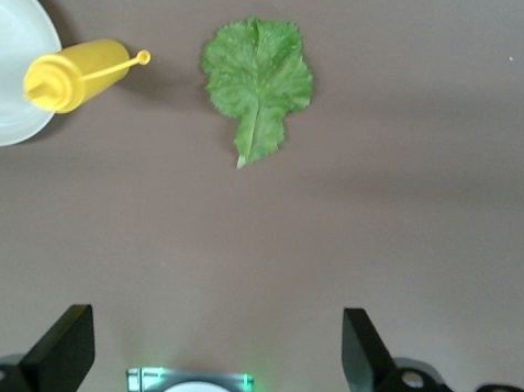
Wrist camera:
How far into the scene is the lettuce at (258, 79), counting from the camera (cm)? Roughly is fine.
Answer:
46 cm
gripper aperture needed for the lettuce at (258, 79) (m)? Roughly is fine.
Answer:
0.11 m
